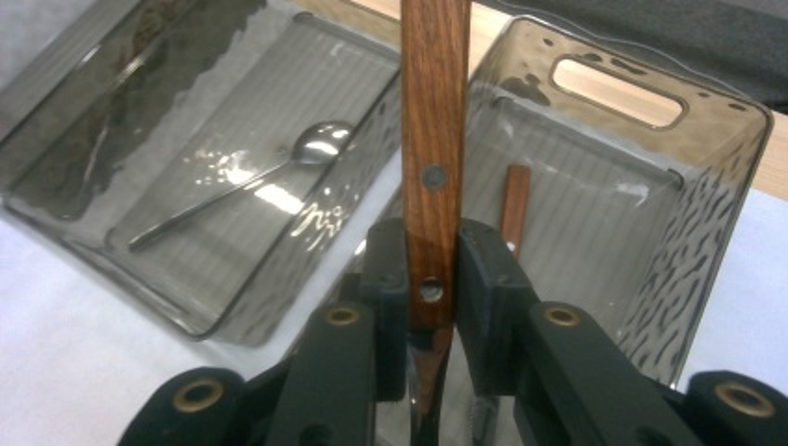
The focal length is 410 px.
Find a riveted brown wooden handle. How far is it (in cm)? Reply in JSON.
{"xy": [435, 19], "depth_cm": 7.4}
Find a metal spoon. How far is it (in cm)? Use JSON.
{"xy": [318, 145], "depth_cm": 31.1}
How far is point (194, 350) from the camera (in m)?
0.264
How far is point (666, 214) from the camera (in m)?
0.282
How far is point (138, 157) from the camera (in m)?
0.291
